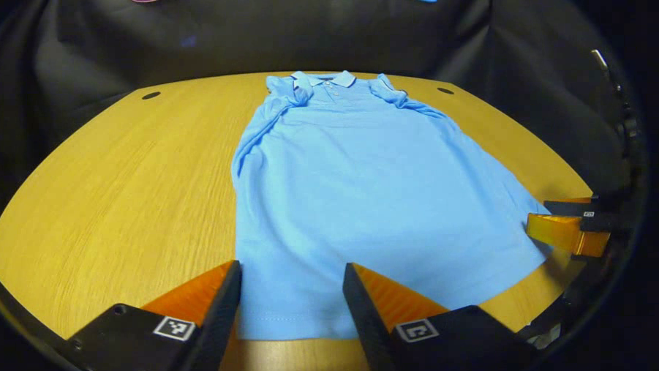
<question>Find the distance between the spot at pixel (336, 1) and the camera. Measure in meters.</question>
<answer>Approximately 0.451 m</answer>
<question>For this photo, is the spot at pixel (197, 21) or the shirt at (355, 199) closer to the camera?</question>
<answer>The shirt at (355, 199)</answer>
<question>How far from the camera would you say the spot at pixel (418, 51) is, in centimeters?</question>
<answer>Approximately 60.0 cm</answer>
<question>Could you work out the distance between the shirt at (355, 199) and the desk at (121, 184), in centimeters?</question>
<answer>Approximately 26.7 cm</answer>
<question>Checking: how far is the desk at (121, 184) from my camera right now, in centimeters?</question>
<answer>Approximately 19.3 cm</answer>
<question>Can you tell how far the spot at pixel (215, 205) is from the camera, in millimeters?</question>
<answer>Approximately 195 mm</answer>
